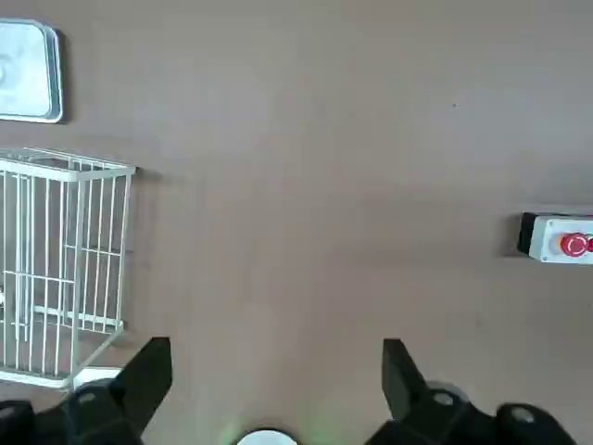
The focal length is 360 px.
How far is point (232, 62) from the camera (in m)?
0.580
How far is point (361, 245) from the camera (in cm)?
64.1
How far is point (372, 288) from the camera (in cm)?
65.8
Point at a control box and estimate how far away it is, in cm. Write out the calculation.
Position in the image: (556, 237)
Edges: (552, 262), (554, 213)
Apparent size = sqrt((554 - 552)^2 + (262 - 213)^2) = 49 px
Physical size ≈ 7.9 cm
Depth = focal length * physical size / apparent size = 360 * 7.9 / 49 = 58.0 cm
